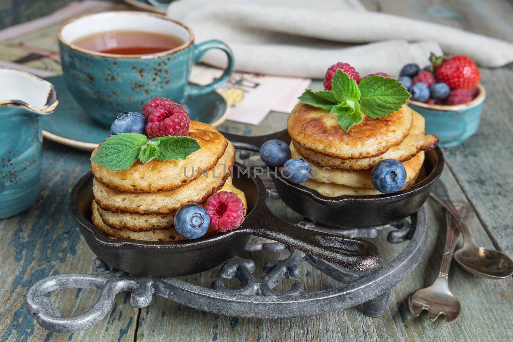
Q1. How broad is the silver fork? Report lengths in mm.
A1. 24 mm

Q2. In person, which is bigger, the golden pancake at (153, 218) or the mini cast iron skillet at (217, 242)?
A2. the mini cast iron skillet

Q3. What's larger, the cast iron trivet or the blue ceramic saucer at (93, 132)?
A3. the cast iron trivet

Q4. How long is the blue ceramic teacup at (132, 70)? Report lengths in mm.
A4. 119 mm

